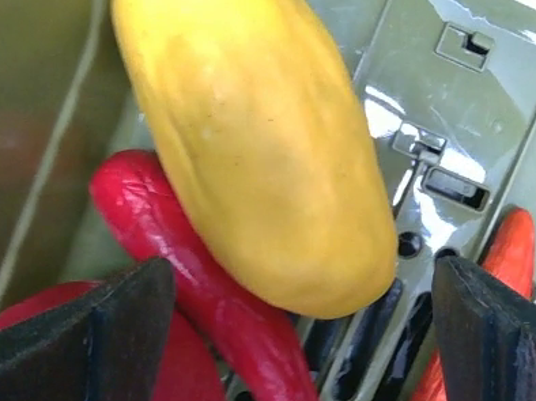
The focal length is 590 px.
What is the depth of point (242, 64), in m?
0.14
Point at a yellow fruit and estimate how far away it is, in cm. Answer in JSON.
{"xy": [238, 76], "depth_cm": 14.5}
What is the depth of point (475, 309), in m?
0.11
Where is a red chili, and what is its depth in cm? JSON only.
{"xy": [246, 328], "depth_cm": 18.2}
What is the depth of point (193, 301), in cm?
17.7
